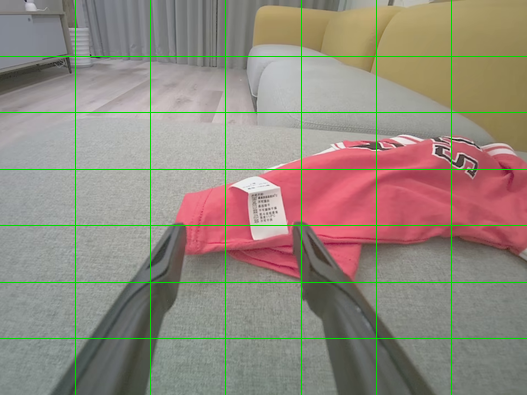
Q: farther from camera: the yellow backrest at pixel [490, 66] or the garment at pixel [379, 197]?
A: That's the yellow backrest.
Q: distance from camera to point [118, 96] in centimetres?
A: The depth is 186.0cm.
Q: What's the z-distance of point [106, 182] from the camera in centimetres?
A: That's 24.5cm.
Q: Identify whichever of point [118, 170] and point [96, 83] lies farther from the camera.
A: That would be point [96, 83].
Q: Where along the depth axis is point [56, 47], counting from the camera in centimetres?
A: It's 211.3cm away.
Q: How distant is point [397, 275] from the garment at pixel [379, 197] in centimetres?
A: Looks like 5.9cm.
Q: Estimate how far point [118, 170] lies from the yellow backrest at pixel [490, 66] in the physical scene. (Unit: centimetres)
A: Just about 102.9cm.
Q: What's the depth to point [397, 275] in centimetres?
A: The camera is 19.2cm from point [397, 275].
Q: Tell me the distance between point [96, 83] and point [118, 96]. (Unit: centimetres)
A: They're about 44.6cm apart.
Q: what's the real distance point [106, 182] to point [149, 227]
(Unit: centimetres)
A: It's about 8.7cm.
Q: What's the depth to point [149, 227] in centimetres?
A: Close to 19.9cm.
